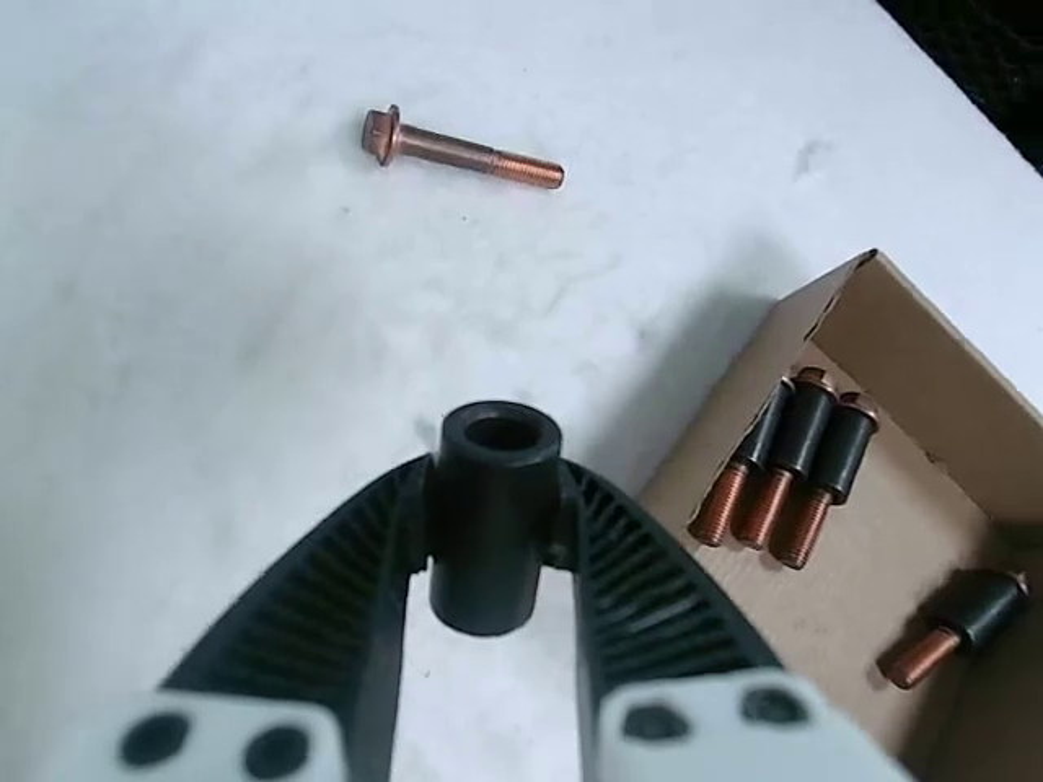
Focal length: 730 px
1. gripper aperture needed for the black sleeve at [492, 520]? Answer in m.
0.022 m
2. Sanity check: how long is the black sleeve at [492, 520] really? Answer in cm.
4.2 cm
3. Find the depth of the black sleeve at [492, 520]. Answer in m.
0.120 m
